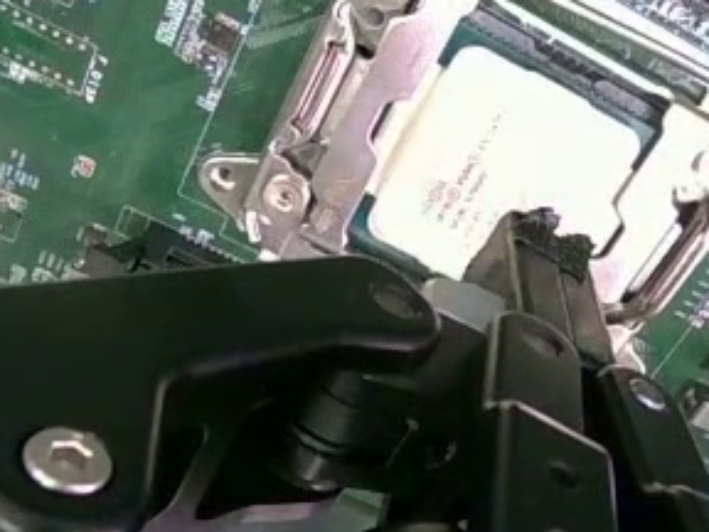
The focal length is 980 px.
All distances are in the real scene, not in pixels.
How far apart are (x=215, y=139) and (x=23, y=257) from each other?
52 millimetres

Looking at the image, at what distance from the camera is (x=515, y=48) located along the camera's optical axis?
175 millimetres

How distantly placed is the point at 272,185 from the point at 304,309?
90mm

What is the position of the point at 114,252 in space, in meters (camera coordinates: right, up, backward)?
(-0.045, 0.002, -0.190)

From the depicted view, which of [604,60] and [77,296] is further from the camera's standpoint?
[604,60]

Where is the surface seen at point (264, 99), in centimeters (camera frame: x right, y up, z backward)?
(-1.7, 3.1, -19.0)

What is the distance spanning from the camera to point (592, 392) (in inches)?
4.83

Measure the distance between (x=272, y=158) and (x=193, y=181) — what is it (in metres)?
0.020

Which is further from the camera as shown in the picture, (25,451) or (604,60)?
(604,60)

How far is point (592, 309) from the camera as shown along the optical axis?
145 mm

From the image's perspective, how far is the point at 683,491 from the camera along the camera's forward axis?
0.321 ft

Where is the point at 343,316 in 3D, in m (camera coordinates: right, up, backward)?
(-0.001, -0.006, -0.106)

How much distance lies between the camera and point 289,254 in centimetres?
20.0

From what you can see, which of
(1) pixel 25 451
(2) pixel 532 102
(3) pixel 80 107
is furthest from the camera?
(3) pixel 80 107

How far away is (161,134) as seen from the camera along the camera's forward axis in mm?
196

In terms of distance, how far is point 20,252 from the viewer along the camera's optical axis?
8.38 inches

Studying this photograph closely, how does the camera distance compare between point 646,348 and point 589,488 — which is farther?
point 646,348

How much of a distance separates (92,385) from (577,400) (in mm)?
56

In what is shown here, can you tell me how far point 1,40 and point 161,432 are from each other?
13.2 cm

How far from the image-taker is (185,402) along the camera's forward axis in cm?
9.0

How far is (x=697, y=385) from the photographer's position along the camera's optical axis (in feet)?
0.680

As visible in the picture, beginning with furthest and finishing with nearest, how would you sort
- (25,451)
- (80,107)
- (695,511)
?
(80,107) → (695,511) → (25,451)
